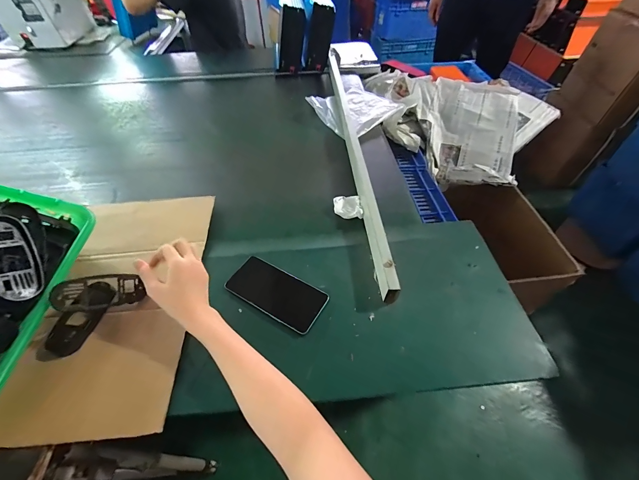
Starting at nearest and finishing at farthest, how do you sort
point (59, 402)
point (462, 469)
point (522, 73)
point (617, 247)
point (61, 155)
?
point (59, 402), point (61, 155), point (462, 469), point (617, 247), point (522, 73)

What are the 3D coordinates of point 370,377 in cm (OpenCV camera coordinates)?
(6.8, 18.5, 38.6)

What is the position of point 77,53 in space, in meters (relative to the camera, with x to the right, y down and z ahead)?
(-1.082, -0.834, 1.281)

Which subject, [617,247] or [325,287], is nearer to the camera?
[325,287]

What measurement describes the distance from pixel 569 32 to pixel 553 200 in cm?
130.6

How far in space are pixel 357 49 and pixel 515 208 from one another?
86.7cm

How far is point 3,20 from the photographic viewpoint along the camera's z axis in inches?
45.76

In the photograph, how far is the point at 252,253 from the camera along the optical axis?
0.54m

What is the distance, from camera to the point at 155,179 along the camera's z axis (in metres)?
0.73

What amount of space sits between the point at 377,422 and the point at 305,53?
126.8 centimetres

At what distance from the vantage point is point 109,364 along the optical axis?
40.6 cm

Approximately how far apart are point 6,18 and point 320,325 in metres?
1.77

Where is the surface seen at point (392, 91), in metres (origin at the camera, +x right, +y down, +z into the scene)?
(0.237, -0.484, 0.937)

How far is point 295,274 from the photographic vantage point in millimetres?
494

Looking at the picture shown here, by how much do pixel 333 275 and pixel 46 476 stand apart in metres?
0.45

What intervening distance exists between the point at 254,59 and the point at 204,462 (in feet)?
4.96

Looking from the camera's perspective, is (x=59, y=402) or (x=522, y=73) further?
(x=522, y=73)

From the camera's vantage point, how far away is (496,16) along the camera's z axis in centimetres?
130.8

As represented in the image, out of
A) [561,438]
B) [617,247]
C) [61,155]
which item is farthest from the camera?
[617,247]

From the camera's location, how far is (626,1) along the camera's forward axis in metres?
1.28

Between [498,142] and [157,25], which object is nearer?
[498,142]

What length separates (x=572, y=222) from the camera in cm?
142.1

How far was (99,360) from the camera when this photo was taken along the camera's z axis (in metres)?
0.41
